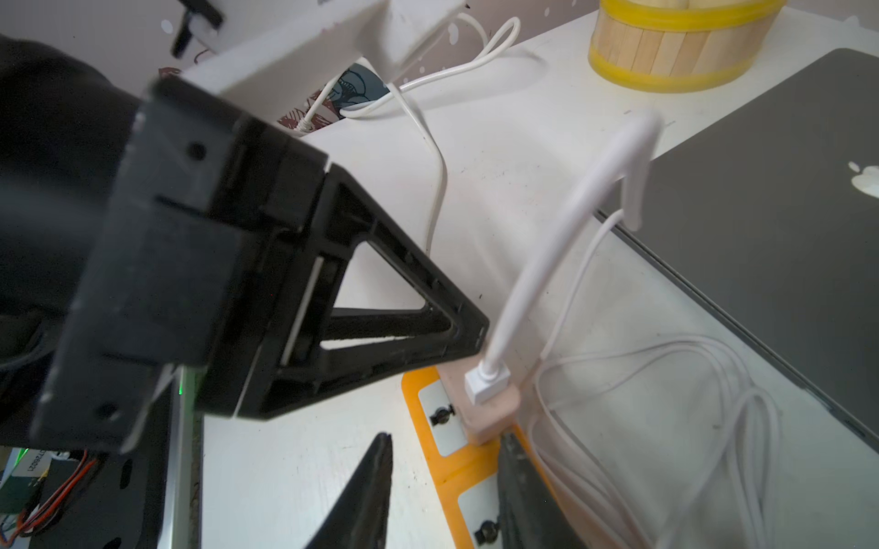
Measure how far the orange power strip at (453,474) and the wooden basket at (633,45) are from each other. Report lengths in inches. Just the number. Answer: 15.2
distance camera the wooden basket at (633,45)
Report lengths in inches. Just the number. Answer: 11.9
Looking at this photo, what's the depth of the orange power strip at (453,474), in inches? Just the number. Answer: 5.7
